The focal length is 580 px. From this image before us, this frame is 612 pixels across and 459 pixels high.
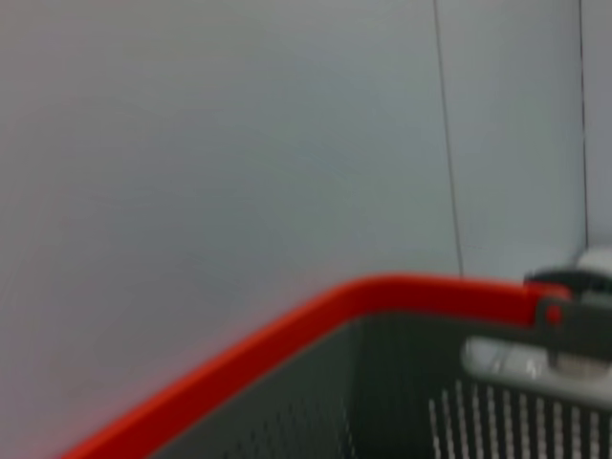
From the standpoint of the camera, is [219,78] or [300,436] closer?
[219,78]

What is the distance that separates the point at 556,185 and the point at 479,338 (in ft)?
1.413

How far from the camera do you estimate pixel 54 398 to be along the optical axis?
262mm

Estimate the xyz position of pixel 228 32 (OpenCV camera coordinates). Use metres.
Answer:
(-0.039, -0.109, 0.316)

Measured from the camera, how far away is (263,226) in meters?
0.349

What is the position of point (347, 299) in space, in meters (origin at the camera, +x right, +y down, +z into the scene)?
(0.032, 0.044, 0.383)

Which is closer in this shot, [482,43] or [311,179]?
[311,179]

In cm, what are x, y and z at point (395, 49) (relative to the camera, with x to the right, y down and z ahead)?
(7.1, -13.7, 43.6)

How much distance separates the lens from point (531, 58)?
2.072 feet

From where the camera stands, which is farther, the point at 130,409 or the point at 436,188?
the point at 436,188

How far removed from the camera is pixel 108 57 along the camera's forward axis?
26.7cm

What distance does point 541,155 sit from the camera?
0.678 meters

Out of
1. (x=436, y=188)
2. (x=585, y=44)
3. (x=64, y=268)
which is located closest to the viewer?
(x=64, y=268)

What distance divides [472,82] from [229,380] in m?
0.364

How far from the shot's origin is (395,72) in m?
0.438

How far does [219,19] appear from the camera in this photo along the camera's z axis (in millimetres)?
311

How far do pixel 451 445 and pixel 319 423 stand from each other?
0.098 meters

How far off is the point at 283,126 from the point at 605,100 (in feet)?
1.953

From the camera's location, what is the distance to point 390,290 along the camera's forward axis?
38.5cm

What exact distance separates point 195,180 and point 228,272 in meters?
0.057

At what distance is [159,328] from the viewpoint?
0.984ft

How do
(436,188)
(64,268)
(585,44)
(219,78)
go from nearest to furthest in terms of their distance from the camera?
(64,268) < (219,78) < (436,188) < (585,44)

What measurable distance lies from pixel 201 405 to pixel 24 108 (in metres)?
0.168
